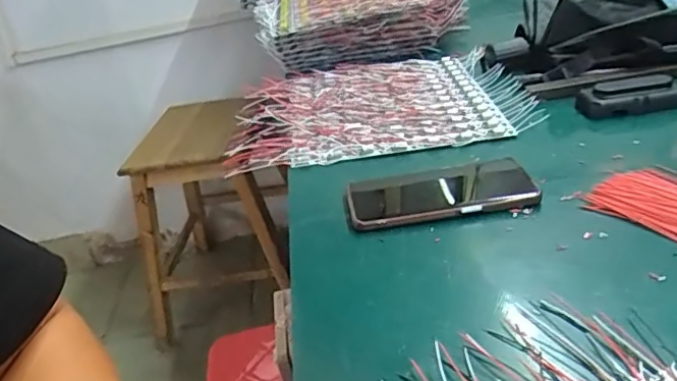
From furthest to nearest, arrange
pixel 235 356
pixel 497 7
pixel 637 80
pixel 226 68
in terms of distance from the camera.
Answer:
pixel 226 68
pixel 497 7
pixel 235 356
pixel 637 80

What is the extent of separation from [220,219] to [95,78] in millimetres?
533

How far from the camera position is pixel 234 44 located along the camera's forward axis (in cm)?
139.4

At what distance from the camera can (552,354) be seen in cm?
33.8

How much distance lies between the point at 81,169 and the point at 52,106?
0.19 m

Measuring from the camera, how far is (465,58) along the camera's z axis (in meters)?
0.81

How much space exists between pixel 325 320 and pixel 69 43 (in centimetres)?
141.2

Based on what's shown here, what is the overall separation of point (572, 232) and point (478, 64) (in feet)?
1.32

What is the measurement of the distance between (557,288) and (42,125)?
5.073 feet

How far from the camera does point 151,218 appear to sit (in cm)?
129.3

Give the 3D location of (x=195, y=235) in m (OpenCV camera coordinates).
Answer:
(-0.426, 0.135, 1.715)

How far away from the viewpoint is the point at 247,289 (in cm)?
148.7

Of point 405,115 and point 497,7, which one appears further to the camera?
point 497,7

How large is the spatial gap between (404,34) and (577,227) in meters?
0.51

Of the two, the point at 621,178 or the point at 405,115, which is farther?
the point at 405,115

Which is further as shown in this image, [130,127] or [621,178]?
[130,127]

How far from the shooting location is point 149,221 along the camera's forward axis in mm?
1285

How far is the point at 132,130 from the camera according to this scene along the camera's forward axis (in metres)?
1.61

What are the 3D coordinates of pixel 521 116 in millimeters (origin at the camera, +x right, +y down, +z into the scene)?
(203, -82, 621)

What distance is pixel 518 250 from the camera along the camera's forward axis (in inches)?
17.13

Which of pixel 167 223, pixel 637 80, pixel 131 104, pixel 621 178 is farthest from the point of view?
pixel 167 223

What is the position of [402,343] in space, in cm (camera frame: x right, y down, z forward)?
(4.1, 9.9, 36.6)

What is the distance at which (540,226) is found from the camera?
17.94 inches
